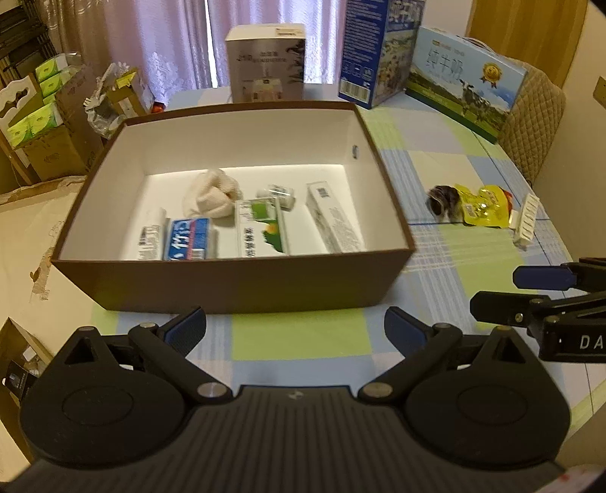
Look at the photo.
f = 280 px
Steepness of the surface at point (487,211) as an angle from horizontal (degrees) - 24 deg
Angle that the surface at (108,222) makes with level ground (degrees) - 90 deg
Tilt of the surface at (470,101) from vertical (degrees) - 0 deg
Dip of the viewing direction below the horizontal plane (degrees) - 56 deg
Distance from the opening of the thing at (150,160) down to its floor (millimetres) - 112 mm
